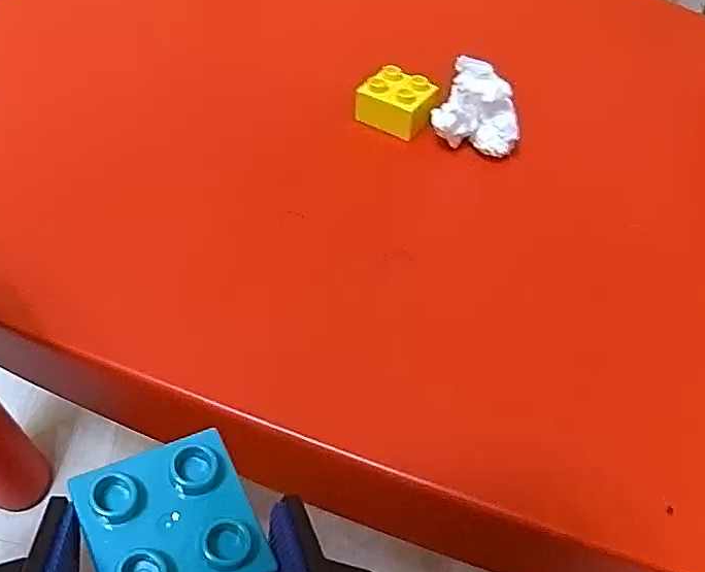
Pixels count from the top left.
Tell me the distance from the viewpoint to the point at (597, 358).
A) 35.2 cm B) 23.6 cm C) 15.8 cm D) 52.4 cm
B
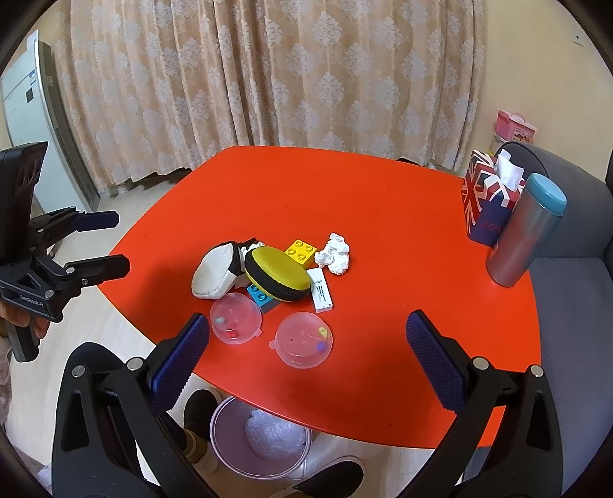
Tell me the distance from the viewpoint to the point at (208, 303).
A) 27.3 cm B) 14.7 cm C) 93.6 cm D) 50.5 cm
A
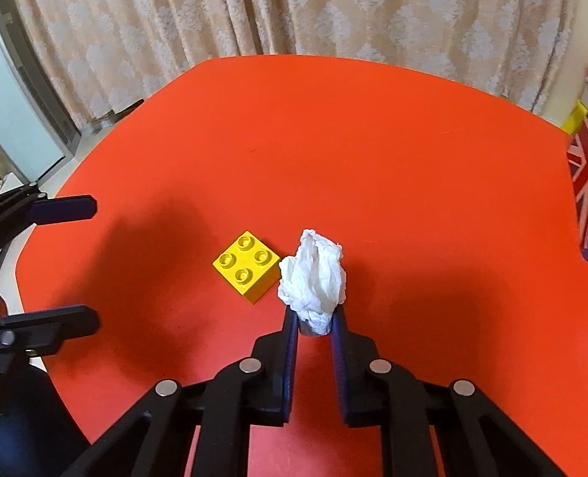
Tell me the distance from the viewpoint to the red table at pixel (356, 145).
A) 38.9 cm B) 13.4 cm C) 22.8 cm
C
